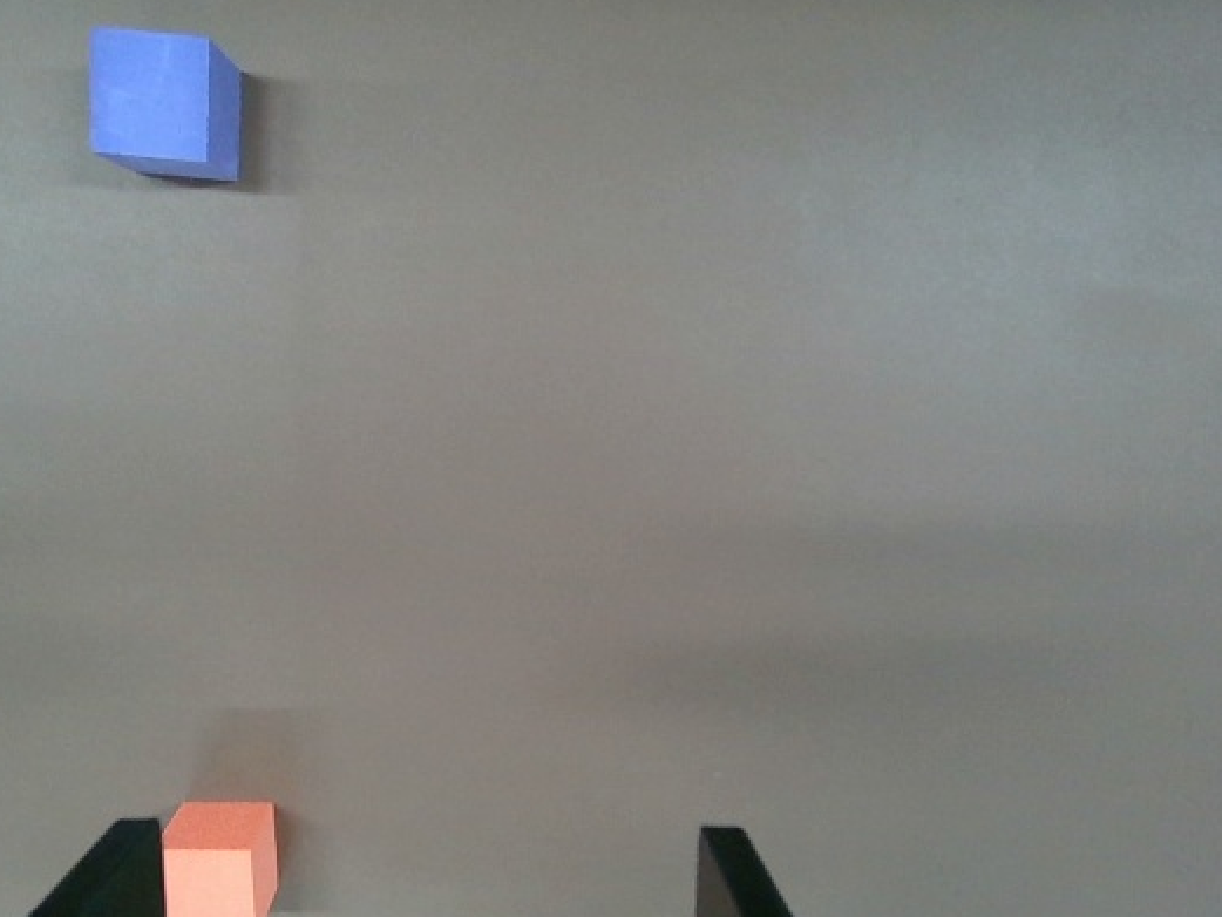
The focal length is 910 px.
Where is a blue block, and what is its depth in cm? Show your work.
Pixel: (167, 87)
Endpoints: (92, 104), (240, 104)
Size in pixels = 240 − 92 = 148 px
True size ≈ 7.7 cm
Depth = focal length × true size / size in pixels = 910 × 7.7 / 148 = 47.3 cm
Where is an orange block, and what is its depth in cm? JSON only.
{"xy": [219, 843], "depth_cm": 55.0}
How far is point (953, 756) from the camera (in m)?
0.601
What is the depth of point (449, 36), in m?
0.507
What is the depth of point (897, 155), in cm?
52.5
